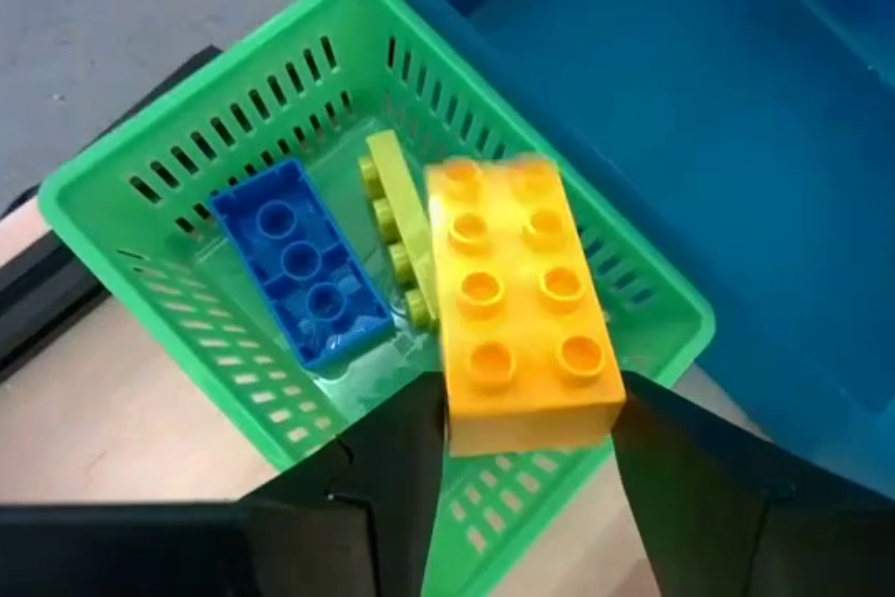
- distance between the green bin at (153, 183) and the blue brick at (305, 264) (inches): 2
- further back: the yellow brick at (516, 307) or the lime-green brick at (395, 216): lime-green brick
- line length the lime-green brick at (395, 216) to the yellow brick at (516, 307) (inches): 3
- range to the green bin at (153, 183) (inches): 6
